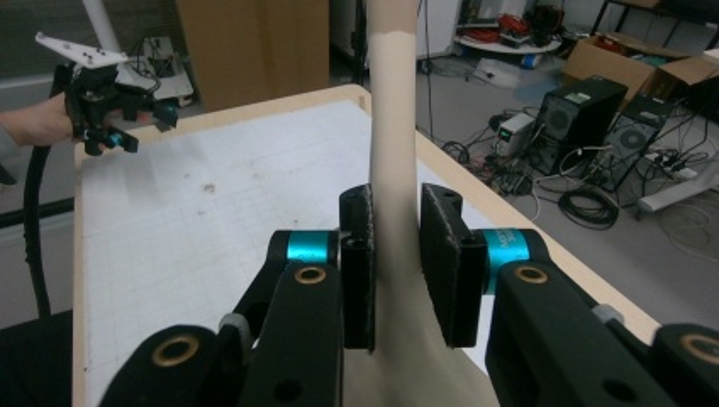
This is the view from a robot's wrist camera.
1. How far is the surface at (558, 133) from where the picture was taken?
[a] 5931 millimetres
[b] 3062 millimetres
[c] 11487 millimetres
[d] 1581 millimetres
d
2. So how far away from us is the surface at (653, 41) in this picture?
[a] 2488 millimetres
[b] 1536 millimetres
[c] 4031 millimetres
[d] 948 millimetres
a
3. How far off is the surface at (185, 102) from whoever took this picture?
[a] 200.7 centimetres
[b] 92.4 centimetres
a
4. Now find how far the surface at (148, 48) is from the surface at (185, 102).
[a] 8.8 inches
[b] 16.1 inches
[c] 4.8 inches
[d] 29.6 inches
b
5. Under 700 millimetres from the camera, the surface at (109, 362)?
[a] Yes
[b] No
a
